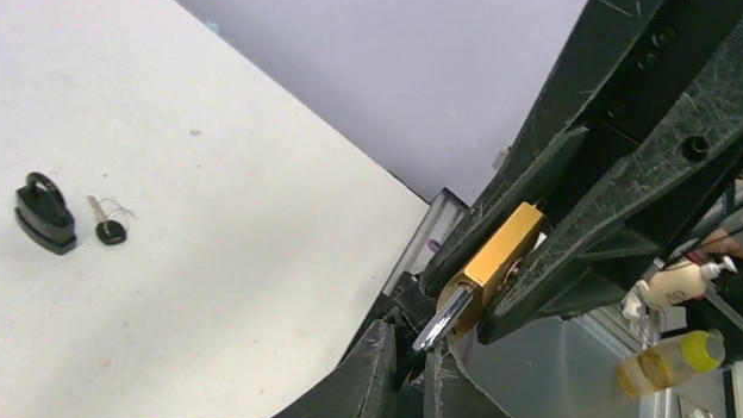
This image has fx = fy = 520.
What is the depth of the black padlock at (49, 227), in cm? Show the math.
True span ≈ 7.5 cm
Opposite edges: (26, 181), (63, 254)
Apparent span = √((63 - 26)² + (254 - 181)²) = 82 px
Distance = focal length × true span / apparent span = 520 × 7.5 / 82 = 47.6 cm
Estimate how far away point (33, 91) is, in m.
0.568
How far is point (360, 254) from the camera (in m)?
0.723
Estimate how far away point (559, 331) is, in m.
0.892
